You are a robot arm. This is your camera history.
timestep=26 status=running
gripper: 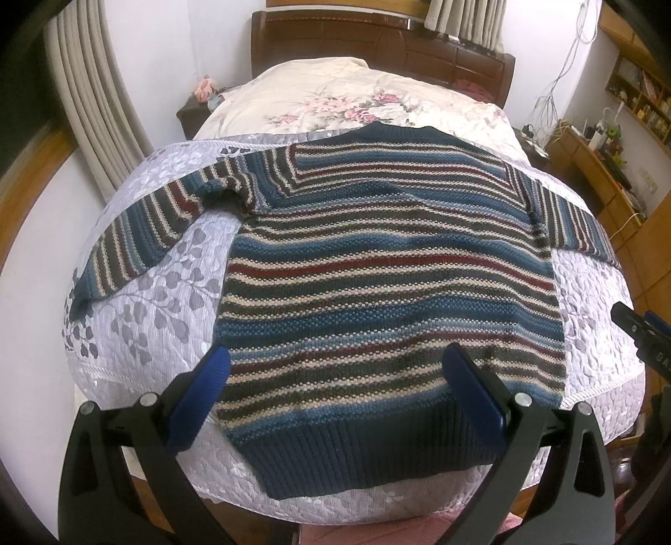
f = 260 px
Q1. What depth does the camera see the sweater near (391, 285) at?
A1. The depth is 28.0 centimeters.

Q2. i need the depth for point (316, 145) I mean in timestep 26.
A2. It's about 42.8 centimeters away.

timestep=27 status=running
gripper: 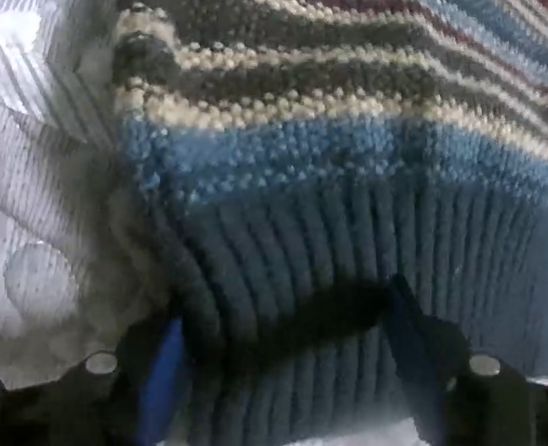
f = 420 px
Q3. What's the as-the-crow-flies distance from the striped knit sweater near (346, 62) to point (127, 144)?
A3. Close to 6.7 centimeters.

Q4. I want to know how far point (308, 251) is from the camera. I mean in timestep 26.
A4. The camera is 31.3 centimeters from point (308, 251).

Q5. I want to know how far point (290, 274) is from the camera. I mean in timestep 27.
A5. It's about 10.5 centimeters away.

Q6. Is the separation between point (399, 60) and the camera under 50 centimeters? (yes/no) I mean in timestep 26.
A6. no

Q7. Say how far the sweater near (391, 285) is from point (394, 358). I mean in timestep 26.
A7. Looks like 8.3 centimeters.

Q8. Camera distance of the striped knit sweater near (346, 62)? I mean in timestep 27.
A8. Its depth is about 11.6 centimeters.

